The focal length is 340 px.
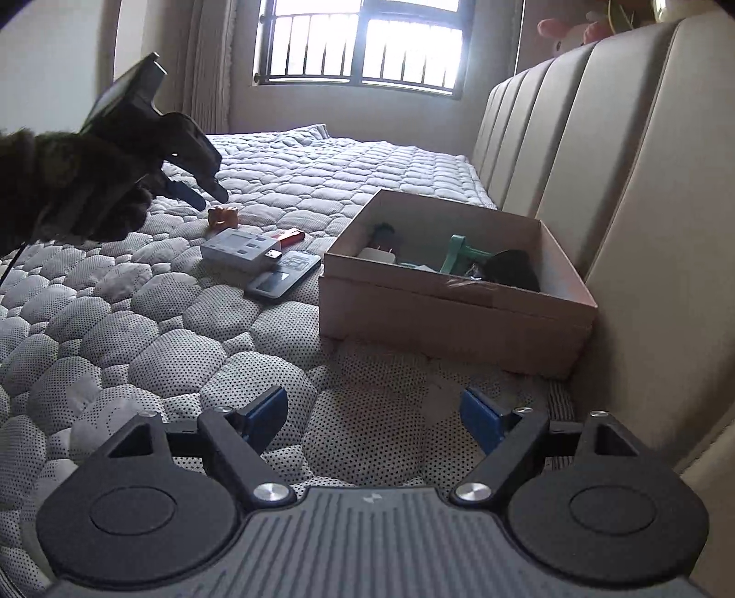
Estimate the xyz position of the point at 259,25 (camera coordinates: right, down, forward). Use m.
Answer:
(-0.772, -1.949, 1.648)

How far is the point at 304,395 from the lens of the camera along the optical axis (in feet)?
0.700

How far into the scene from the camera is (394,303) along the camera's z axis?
233 millimetres

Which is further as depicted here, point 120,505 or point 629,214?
point 629,214

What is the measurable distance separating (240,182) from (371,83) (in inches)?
67.71

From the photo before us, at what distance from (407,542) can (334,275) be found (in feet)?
0.658

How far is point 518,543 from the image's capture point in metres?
0.042

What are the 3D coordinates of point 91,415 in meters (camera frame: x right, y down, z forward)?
(-0.173, 0.065, 0.150)

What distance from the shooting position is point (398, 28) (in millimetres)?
1609

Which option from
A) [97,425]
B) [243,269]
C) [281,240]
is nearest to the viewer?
[97,425]

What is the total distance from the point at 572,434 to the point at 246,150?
3.439ft

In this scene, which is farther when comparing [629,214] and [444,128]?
[444,128]

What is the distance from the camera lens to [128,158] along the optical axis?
0.625 ft

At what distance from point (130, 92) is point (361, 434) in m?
0.292

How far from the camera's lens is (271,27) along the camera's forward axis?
5.508 feet

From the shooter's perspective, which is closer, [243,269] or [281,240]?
[243,269]

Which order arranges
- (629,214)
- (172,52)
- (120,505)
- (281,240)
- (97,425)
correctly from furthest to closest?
(172,52)
(281,240)
(629,214)
(97,425)
(120,505)

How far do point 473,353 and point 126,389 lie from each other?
9.60 inches

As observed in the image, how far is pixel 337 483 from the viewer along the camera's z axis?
16.3 centimetres

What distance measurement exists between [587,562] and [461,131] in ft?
7.316

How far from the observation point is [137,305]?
26.2 centimetres

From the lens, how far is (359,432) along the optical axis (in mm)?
192

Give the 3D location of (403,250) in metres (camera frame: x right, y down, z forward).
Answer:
(0.036, -0.070, 0.399)
